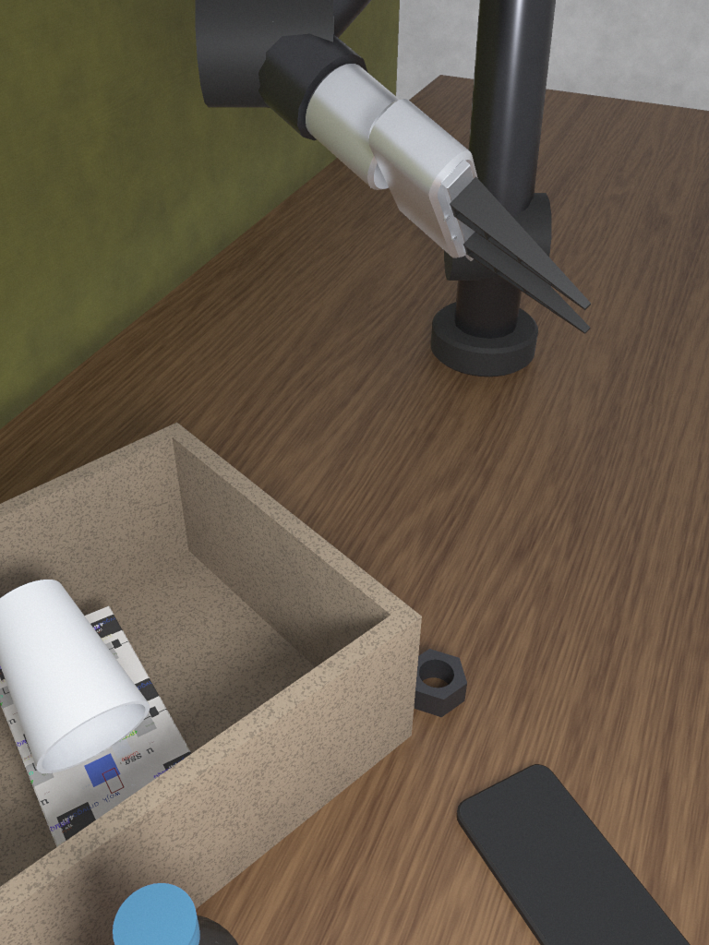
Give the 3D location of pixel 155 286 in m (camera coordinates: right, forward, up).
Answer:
(-0.271, 1.236, 0.254)

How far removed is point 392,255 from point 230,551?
62.0 cm

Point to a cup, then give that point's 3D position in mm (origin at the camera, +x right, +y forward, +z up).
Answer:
(63, 678), at (-163, 508, -116)

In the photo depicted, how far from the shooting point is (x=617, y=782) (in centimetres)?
59.0

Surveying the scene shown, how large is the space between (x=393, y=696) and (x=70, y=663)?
19.5 centimetres

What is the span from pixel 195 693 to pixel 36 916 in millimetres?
226

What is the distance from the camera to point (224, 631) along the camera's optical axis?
0.680 m

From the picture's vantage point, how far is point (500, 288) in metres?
0.916

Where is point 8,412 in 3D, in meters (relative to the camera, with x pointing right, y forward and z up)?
(-0.392, 1.028, 0.067)

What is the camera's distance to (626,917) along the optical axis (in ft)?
1.686

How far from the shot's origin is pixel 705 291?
1.113 m

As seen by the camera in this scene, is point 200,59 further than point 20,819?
Yes

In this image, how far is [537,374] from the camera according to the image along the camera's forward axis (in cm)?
96.4

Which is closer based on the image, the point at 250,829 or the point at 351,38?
the point at 250,829

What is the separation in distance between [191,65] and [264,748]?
0.983 meters

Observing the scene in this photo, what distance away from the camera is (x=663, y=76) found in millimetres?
2511

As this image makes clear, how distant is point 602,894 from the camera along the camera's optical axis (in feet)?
1.719

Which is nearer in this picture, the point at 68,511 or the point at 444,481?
the point at 68,511
